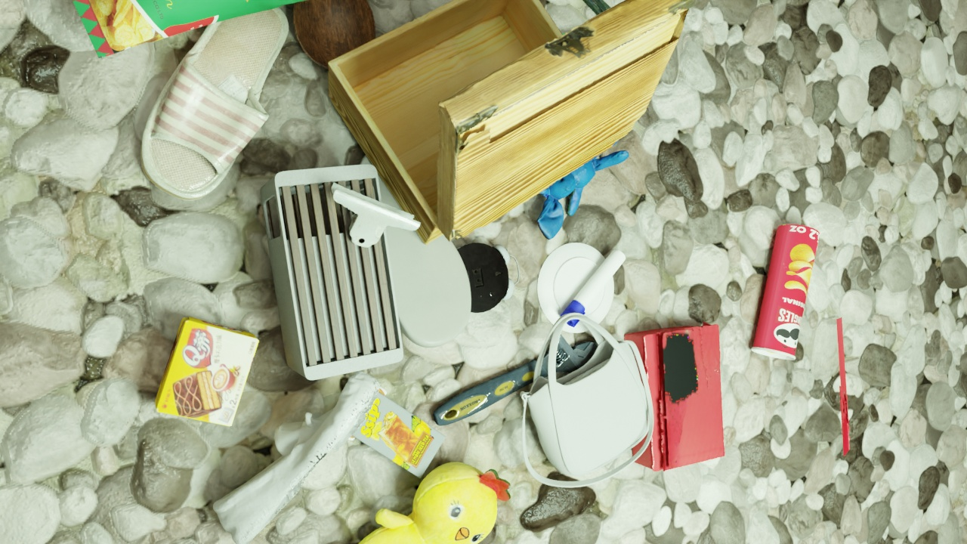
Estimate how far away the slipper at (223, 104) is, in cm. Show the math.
Opposite edges: (280, 8), (157, 188)
Real span across the view ~ 25.2 cm
Span in pixels = sqrt((280 - 157)**2 + (188 - 8)**2) = 218 px
Focal length ~ 690 px
Depth = focal length * real span / span in pixels = 690 * 25.2 / 218 = 79.8 cm
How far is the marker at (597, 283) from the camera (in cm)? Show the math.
Opposite edges: (623, 252), (567, 324)
Real span across the view ~ 13.4 cm
Span in pixels = sqrt((623 - 567)**2 + (324 - 252)**2) = 91 px
Depth = focal length * real span / span in pixels = 690 * 13.4 / 91 = 101.6 cm
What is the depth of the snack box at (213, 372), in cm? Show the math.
Opposite edges: (220, 326), (191, 419)
Real span across the view ~ 11.1 cm
Span in pixels = sqrt((220 - 191)**2 + (419 - 326)**2) = 97 px
Depth = focal length * real span / span in pixels = 690 * 11.1 / 97 = 79.0 cm
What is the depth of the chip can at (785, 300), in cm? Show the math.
Opposite edges: (798, 225), (771, 357)
Real span across the view ~ 22.9 cm
Span in pixels = sqrt((798 - 771)**2 + (357 - 225)**2) = 135 px
Depth = focal length * real span / span in pixels = 690 * 22.9 / 135 = 117.0 cm
